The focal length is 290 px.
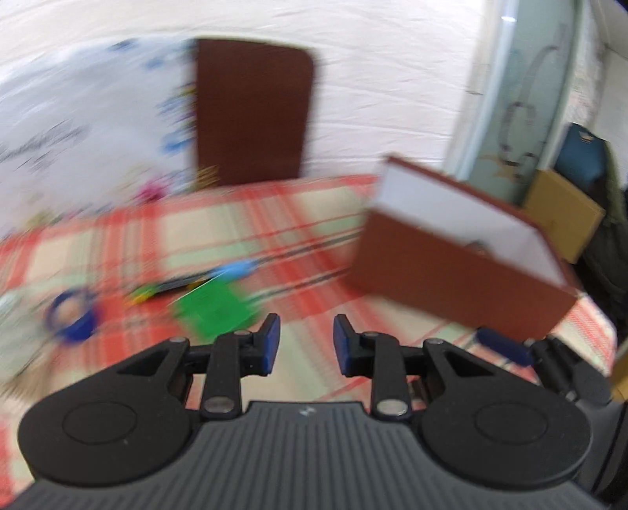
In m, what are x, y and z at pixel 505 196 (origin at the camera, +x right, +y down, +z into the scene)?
(0.914, -0.256, 1.090)

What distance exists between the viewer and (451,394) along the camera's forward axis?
60mm

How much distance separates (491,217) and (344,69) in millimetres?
359

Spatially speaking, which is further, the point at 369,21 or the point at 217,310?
the point at 369,21

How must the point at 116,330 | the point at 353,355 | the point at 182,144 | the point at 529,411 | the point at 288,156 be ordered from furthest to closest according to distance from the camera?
the point at 288,156 > the point at 182,144 > the point at 116,330 > the point at 353,355 > the point at 529,411

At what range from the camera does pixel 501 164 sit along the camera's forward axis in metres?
0.91

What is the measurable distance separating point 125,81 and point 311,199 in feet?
1.09

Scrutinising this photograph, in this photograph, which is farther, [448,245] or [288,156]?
[288,156]

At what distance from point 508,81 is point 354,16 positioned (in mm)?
617

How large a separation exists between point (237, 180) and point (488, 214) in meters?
0.41

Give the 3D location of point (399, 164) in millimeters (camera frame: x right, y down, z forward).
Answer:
(135, -128, 392)

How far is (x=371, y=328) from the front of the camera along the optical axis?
290mm

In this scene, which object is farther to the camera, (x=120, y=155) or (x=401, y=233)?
(x=120, y=155)

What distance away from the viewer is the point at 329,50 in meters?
0.41

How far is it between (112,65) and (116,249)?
24.6 cm

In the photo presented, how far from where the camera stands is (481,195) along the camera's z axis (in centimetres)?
37.5

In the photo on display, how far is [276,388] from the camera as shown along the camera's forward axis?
22.5 cm

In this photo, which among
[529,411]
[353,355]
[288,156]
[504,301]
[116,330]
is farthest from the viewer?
[288,156]

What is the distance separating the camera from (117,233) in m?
0.33

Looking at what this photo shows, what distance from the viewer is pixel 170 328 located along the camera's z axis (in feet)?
0.82

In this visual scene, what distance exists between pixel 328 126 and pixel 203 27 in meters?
0.30

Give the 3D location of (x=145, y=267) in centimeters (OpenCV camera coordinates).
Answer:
(-18.1, 1.7, 29.6)

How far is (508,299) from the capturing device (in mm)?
252
